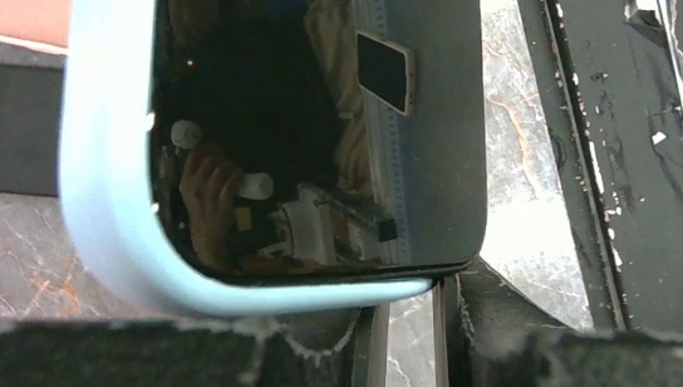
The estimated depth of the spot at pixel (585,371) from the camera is 3 cm.
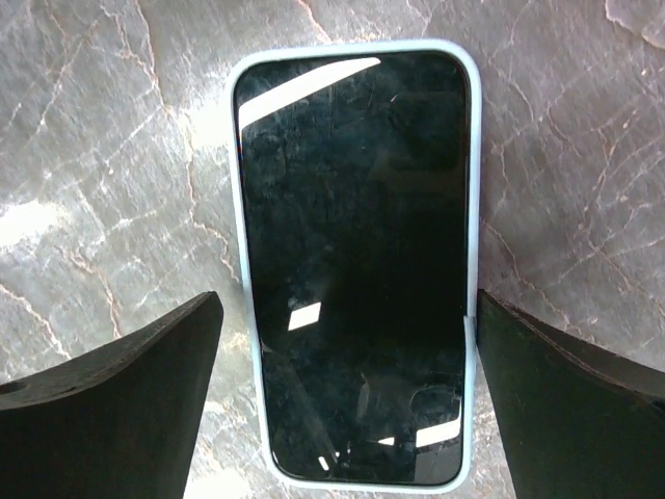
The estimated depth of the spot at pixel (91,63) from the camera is 15 cm.
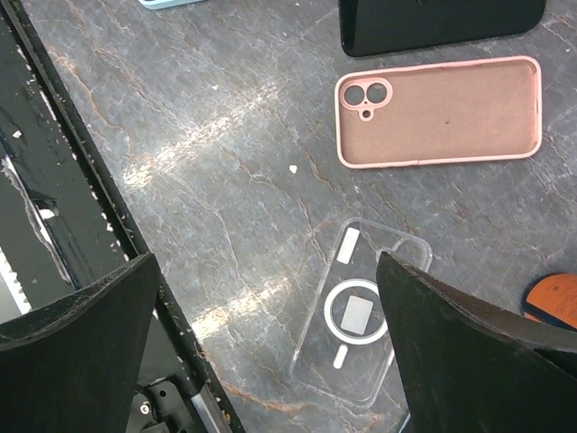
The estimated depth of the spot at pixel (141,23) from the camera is 34 cm.
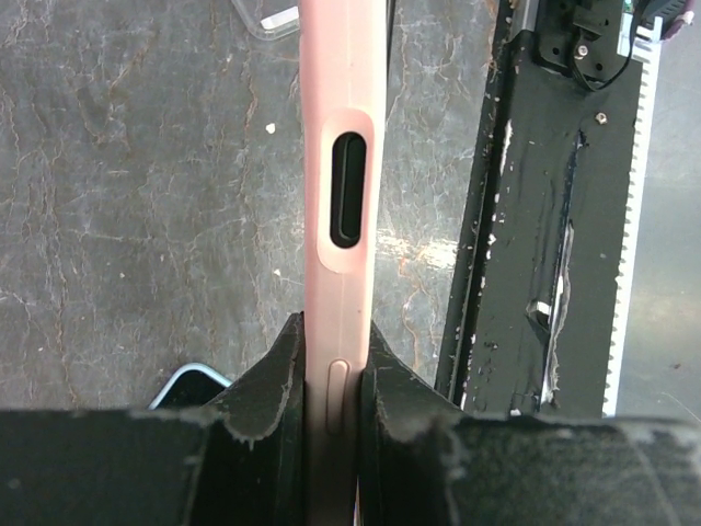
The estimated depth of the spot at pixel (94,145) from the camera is 29 cm.
